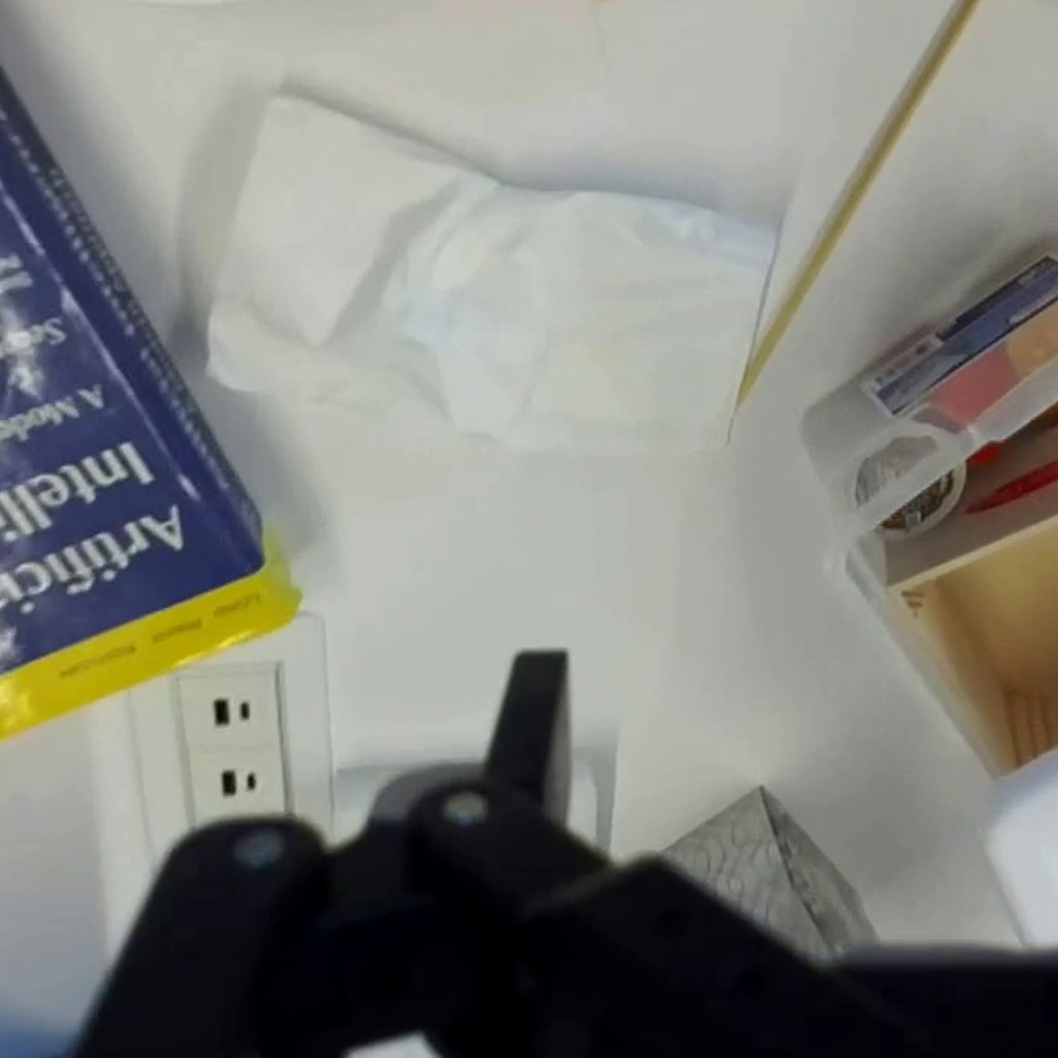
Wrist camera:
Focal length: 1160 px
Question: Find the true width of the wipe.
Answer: about 9.2 centimetres

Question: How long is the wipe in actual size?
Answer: about 19.5 centimetres

